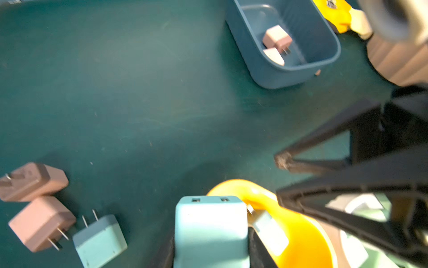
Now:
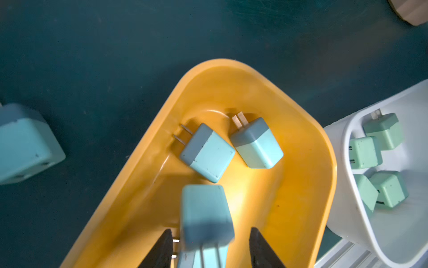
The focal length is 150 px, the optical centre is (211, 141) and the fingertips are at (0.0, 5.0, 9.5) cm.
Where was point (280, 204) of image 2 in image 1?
out of view
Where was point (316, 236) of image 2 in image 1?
out of view
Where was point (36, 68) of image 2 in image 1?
[114, 183]
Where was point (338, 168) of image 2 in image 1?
[339, 259]
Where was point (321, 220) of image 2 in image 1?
out of view
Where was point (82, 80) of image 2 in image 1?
[139, 187]
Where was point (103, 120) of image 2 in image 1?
[150, 215]
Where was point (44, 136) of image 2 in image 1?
[117, 235]
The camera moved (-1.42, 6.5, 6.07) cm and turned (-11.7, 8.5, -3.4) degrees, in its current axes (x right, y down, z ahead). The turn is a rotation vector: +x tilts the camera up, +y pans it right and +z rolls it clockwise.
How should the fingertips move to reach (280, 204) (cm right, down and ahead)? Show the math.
Match in image 1: out of view, so can't triangulate
Depth ≈ 16.7 cm
Right of the camera ≈ 7.6 cm
Down from the camera ≈ 6.4 cm
From the fingertips = (right, down, depth) - fingertips = (7.6, 6.4, 16.7) - (0.0, 5.0, 9.5) = (7.6, 1.4, 7.2) cm
Is that point where the fingertips would close? no
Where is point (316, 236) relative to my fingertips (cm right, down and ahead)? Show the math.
Match in image 1: out of view, so can't triangulate
Depth ≈ 12.1 cm
Right of the camera ≈ 8.5 cm
Down from the camera ≈ 7.1 cm
From the fingertips = (right, down, depth) - fingertips = (8.5, 7.1, 12.1) - (0.0, 5.0, 9.5) = (8.5, 2.1, 2.6) cm
Is that point where the fingertips would close? no
